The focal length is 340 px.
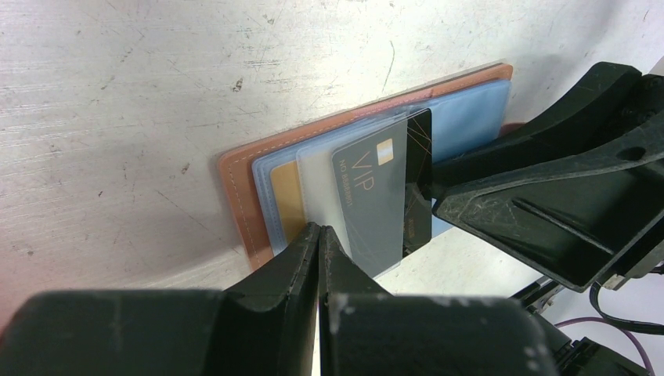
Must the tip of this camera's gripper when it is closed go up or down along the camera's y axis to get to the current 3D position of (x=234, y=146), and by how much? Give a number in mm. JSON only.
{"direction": "up", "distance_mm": 33}

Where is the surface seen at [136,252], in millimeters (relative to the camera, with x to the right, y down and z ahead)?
(-71, 22, 124)

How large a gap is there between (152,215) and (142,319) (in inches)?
3.93

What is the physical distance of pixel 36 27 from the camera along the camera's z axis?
80mm

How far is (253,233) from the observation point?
0.144 m

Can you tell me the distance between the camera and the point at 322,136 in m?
0.139

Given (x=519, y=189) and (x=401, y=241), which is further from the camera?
(x=401, y=241)

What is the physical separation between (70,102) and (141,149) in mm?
22

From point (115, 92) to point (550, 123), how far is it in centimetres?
19.4

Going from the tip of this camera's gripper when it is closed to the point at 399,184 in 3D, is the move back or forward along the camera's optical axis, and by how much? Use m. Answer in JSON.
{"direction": "forward", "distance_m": 0.025}

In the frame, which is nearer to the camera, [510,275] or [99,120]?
[99,120]

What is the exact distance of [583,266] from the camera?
0.518 ft

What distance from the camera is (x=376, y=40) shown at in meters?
0.132

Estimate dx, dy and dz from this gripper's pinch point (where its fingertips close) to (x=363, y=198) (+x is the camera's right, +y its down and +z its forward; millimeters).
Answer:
(21, -14, 16)

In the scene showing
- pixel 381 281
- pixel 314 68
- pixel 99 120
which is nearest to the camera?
pixel 99 120

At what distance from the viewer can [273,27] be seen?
4.29 inches

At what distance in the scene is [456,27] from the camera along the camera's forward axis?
150mm

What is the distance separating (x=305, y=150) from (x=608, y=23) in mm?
225

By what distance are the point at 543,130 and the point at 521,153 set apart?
0.052ft

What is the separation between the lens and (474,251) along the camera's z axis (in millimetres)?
289

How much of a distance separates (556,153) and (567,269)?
0.060 meters

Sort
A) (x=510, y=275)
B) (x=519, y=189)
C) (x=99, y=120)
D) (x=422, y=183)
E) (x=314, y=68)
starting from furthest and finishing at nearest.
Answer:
(x=510, y=275), (x=422, y=183), (x=519, y=189), (x=314, y=68), (x=99, y=120)

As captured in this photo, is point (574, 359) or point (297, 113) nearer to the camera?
point (297, 113)

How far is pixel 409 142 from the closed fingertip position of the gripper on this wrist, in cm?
6.1

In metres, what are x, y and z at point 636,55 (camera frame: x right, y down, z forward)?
(0.240, -0.107, 0.262)

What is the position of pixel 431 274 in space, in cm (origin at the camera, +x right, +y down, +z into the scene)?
(7.9, 6.4, 26.5)

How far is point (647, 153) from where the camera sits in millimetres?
133
